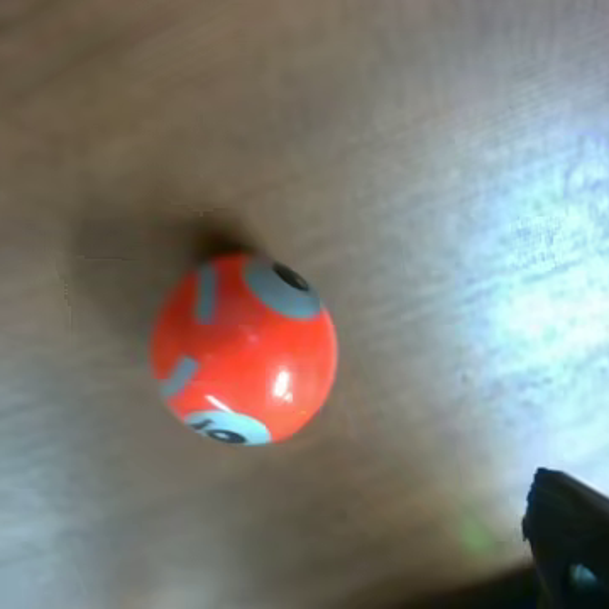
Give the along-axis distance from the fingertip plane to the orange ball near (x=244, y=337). Roughly 0.059 meters
